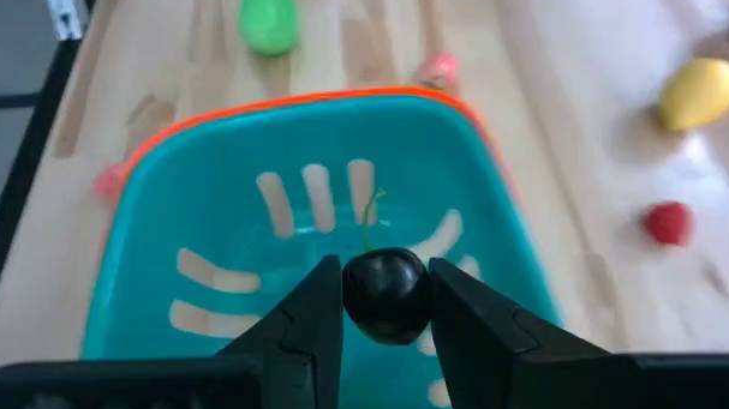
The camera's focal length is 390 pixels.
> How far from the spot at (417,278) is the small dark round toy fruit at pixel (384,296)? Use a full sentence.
The real-world distance between the small dark round toy fruit at pixel (384,296) and the spot at (417,278) is approximately 1.0 centimetres.
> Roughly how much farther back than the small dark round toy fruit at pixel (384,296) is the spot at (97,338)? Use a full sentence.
The depth of the spot at (97,338) minus the depth of the small dark round toy fruit at pixel (384,296) comes out to 3.9 centimetres.
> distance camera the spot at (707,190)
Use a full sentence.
From the viewpoint of this photo, the spot at (707,190) is 26.5 centimetres away.
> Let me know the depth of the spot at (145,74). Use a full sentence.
The range from the camera to the spot at (145,74) is 32.3 centimetres.
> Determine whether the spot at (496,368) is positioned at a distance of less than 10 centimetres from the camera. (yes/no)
Yes
